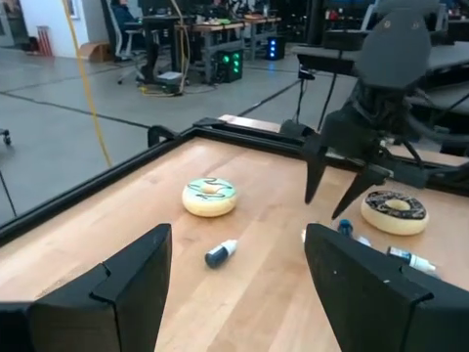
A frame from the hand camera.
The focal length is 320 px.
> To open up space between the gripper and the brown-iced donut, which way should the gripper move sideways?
left
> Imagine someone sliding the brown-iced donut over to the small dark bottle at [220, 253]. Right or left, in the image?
left
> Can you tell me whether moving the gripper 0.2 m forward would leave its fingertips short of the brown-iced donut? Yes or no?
Yes
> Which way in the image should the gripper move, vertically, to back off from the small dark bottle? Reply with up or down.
up
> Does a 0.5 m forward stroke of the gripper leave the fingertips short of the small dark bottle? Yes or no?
No
